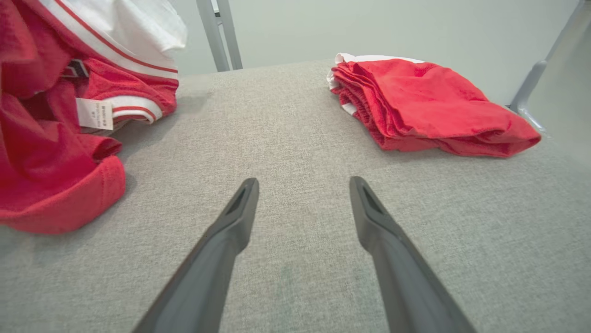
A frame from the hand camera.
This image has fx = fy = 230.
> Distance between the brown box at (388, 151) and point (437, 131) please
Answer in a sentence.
There isn't a brown box in this view.
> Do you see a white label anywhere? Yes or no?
yes
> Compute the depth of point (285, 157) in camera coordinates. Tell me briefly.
Roughly 218 millimeters from the viewpoint.
